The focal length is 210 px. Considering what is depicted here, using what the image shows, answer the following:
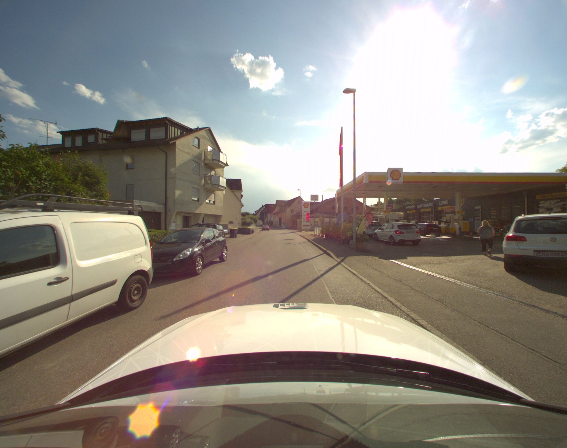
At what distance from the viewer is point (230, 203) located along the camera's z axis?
38612mm

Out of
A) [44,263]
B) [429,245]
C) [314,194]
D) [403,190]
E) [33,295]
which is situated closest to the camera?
[33,295]

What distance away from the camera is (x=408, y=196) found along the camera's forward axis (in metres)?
26.0

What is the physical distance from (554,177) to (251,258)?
2481 cm

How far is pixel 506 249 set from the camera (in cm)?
599

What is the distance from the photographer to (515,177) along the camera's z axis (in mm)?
16980

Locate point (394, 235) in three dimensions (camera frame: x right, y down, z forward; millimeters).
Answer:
(7265, 884, 14471)

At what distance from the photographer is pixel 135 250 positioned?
401 centimetres

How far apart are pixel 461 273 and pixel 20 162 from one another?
40.6 ft

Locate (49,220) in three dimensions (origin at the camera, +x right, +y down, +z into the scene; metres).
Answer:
(-3.05, -0.03, 2.72)

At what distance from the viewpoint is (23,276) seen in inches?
90.6

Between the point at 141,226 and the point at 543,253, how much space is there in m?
9.57

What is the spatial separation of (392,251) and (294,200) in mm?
62768

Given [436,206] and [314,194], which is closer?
[314,194]

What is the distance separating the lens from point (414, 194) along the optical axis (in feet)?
78.9

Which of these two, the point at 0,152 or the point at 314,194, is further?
the point at 314,194

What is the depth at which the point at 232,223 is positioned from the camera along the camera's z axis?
1528 inches

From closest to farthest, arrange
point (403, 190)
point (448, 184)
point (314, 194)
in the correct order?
point (448, 184) → point (403, 190) → point (314, 194)

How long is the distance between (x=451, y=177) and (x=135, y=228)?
20827 millimetres

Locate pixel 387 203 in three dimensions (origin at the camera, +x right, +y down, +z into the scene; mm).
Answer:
(9973, -1947, 21235)

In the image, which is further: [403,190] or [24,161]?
[403,190]

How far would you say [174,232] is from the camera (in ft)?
25.4

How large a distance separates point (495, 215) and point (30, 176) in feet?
112
